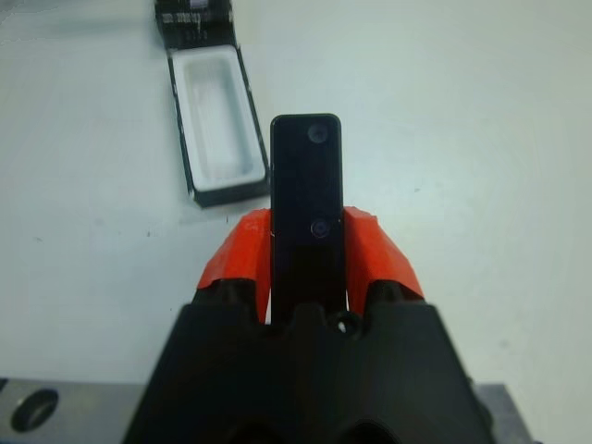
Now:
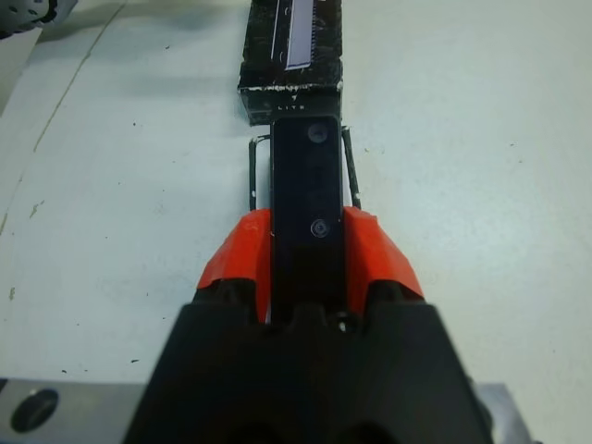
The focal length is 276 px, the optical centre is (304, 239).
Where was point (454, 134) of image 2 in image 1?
[317, 59]
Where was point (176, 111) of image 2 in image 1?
[102, 47]
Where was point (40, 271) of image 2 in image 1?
[1, 176]
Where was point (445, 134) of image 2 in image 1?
[311, 59]
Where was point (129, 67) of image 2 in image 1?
[53, 16]
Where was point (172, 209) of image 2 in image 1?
[111, 119]
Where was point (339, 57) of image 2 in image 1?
[230, 1]
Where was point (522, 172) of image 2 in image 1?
[359, 82]
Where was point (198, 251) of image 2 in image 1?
[139, 146]
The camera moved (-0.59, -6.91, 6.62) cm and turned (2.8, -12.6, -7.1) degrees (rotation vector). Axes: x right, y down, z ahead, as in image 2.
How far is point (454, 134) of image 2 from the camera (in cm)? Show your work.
Same point in image 1: (317, 59)
Lens distortion: small
With the camera's turn undone = (317, 59) rotated by (-2.8, 12.6, 7.1) degrees = (400, 77)
Parallax in y = 77 - 134 = -57 px
Pixels from centre = 77 - 239 = -162 px
Depth = (focal length * move down - pixels from centre * move ahead) / parallax = (276 * (-6.91) - (-162) * 6.62) / (-57) = (-1907.16 - (-1072.44)) / (-57) = -834.72 / (-57) = 14.6 cm
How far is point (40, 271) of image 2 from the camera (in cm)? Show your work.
Same point in image 1: (1, 176)
Lens distortion: too large to triangulate
Depth by eye ~ 14.4 cm
